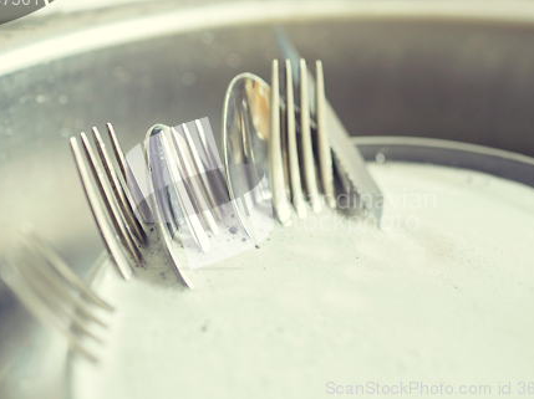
Relative to the camera, the silver fork seen at column 291, row 146 sits at a depth of 14.1 cm.
Relative to the camera, the fork tine seen at column 276, row 153 sits at a depth of 13.9 cm.
Relative to the camera, point column 499, row 267 sits at a depth of 12.7 cm.
Relative to the camera, point column 5, row 169 sits at a depth of 14.9 cm.
Relative to the camera, point column 10, row 116 sits at a depth of 15.0 cm.
Relative to the camera, point column 243, row 107 sits at a depth of 14.4 cm.
The distance from the silver fork seen at column 291, row 146 to the fork tine seen at column 276, row 153 is 0.5 cm.
